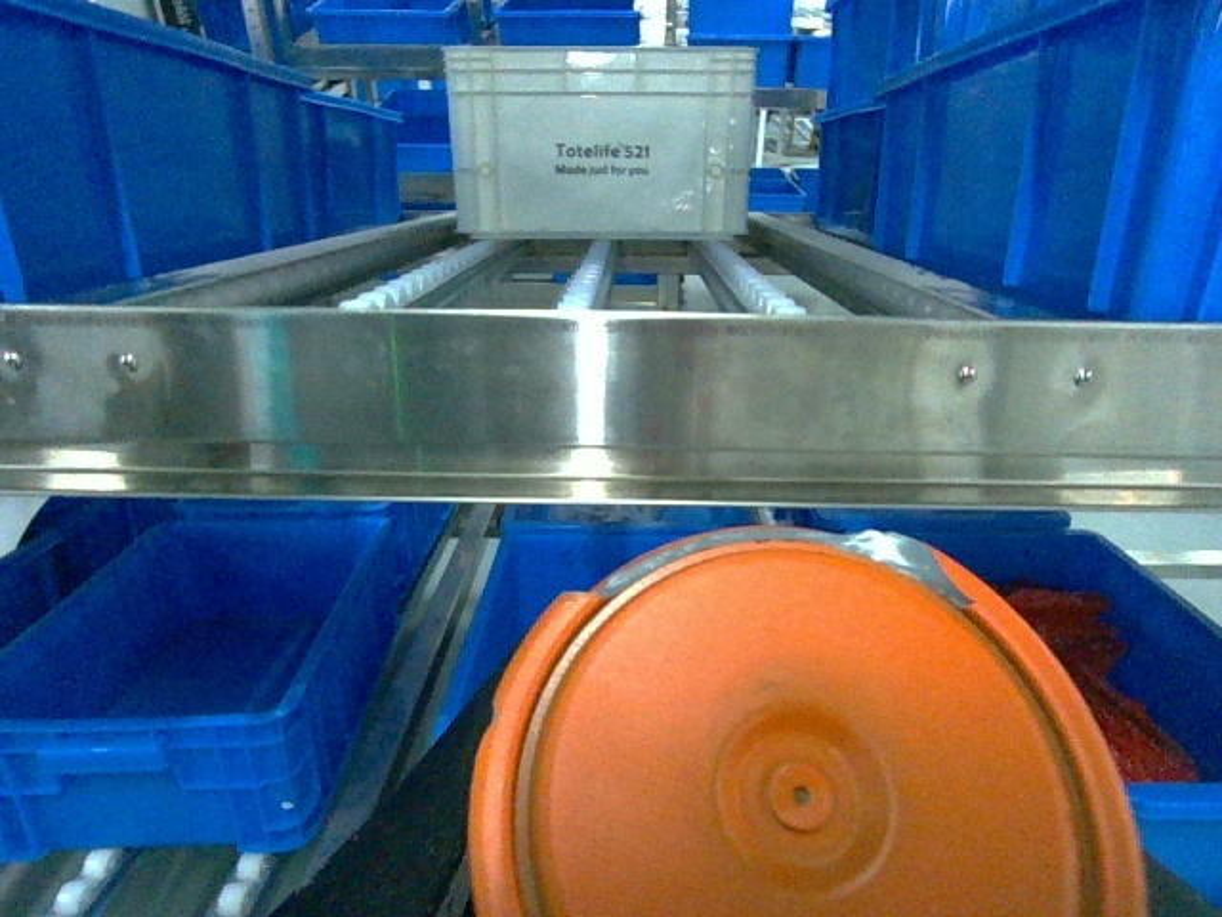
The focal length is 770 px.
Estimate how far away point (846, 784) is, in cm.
6.4
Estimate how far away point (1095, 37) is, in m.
0.398
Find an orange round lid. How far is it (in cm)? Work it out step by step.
Position in the image: (766, 725)
Edges: (495, 723), (1093, 723)
Size in pixels = 1093 - 495 = 598 px
Real size ≈ 5.1 cm
Depth = focal length × real size / size in pixels = 770 × 5.1 / 598 = 6.6 cm
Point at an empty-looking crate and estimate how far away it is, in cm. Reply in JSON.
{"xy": [149, 688], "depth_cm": 94.0}
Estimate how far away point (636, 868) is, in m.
0.062
